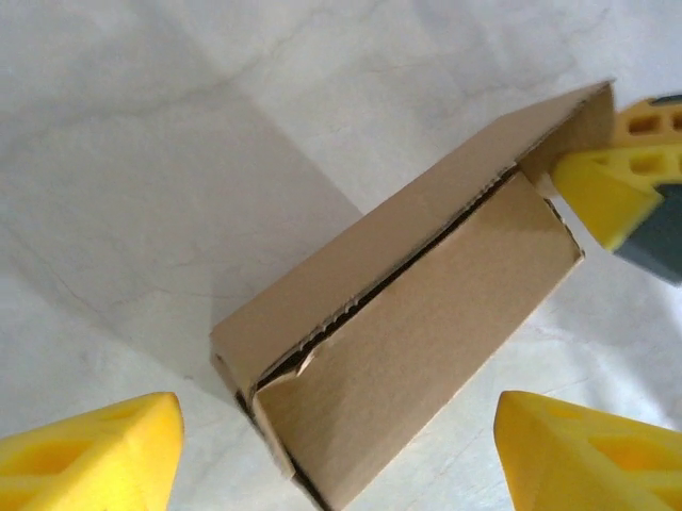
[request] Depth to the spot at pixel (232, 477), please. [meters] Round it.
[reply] 0.26 meters.
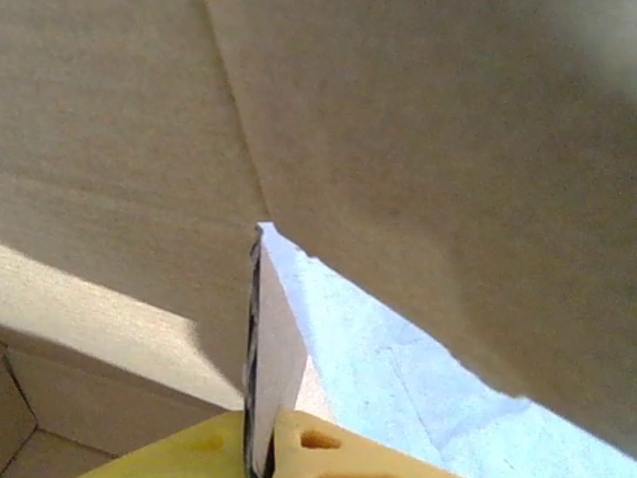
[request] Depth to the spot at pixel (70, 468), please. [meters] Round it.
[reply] 0.23 meters.
